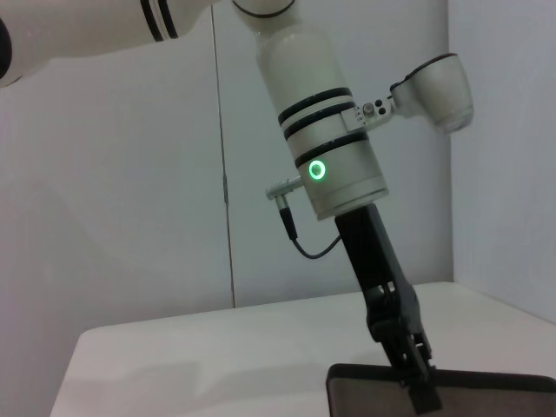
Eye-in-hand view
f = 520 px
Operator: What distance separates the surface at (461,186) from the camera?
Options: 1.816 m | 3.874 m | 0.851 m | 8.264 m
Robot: 0.851 m
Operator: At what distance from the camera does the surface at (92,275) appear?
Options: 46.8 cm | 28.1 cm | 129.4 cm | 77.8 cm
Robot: 77.8 cm
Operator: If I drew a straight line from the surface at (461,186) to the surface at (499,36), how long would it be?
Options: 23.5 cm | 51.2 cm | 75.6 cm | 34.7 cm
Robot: 23.5 cm
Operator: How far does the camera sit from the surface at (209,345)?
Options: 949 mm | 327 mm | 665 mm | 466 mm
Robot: 665 mm
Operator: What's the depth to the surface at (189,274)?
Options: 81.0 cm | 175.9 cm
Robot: 81.0 cm
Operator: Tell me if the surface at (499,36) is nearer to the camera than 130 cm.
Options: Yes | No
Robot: Yes
